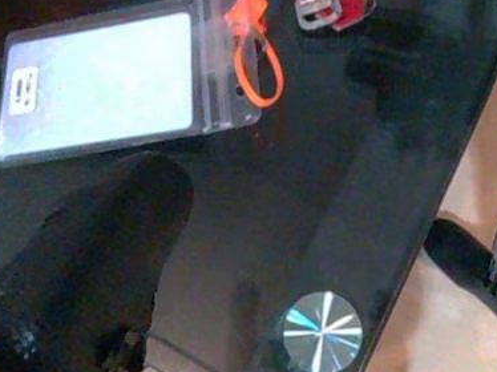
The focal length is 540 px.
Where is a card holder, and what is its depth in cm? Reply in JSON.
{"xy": [113, 83], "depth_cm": 22.3}
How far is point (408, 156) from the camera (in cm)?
23.6
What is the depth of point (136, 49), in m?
0.227
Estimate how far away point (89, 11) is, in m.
0.253
